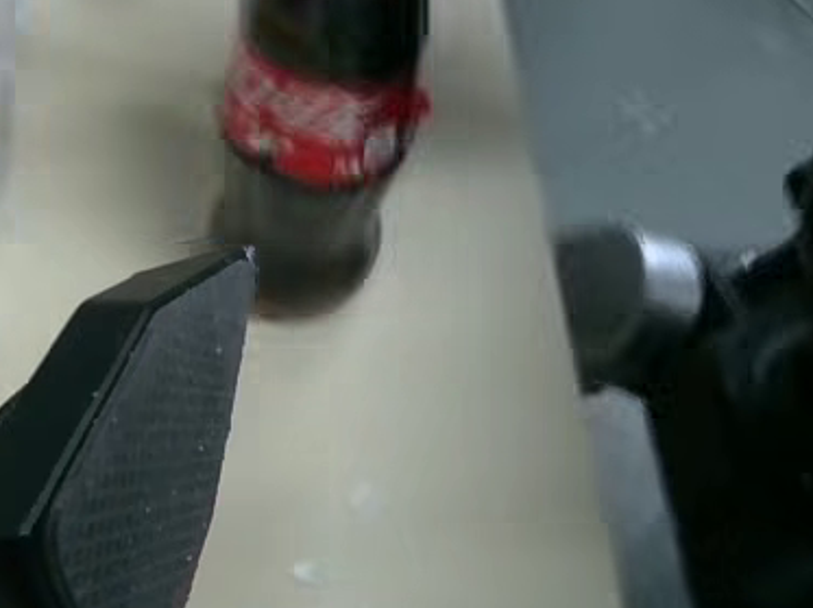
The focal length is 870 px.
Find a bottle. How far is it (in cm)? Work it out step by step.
Location: (325, 101)
Endpoints: (240, 8), (423, 39)
Size in pixels = sqrt((423 - 240)**2 + (39 - 8)**2) = 186 px
Physical size ~ 4.5 cm
Distance from the camera = focal length * physical size / size in pixels = 870 * 4.5 / 186 = 21.0 cm
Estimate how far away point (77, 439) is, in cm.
6.1
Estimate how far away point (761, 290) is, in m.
0.435
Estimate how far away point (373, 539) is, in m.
0.246
